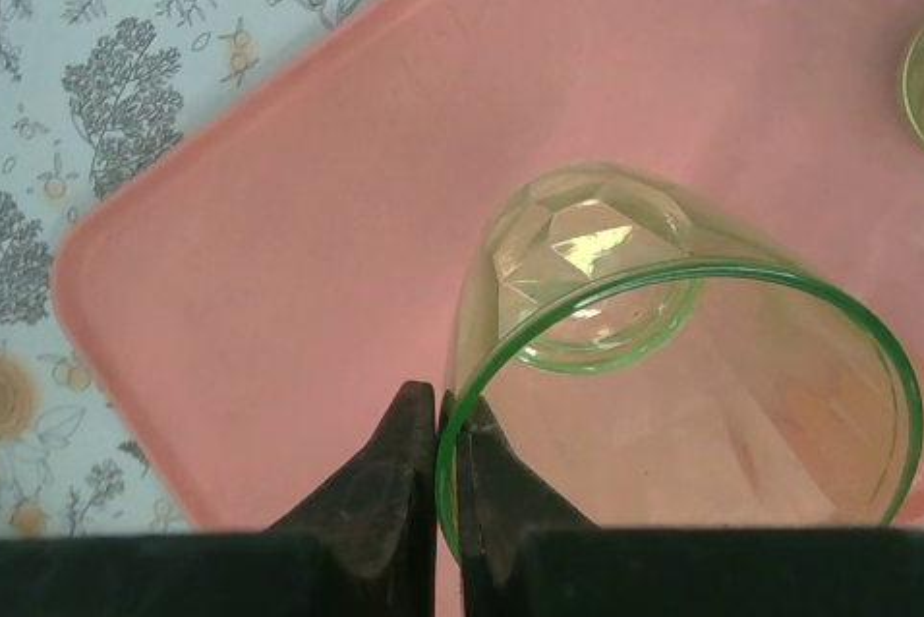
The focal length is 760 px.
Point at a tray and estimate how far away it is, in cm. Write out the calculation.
Position in the image: (636, 16)
Endpoints: (60, 251), (894, 101)
Span in pixels = sqrt((894 - 60)**2 + (251 - 101)**2) = 847 px
Physical span ~ 32.5 cm
Depth = focal length * physical span / span in pixels = 760 * 32.5 / 847 = 29.2 cm
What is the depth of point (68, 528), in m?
0.335
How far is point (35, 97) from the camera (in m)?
0.312
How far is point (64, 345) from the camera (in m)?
0.325
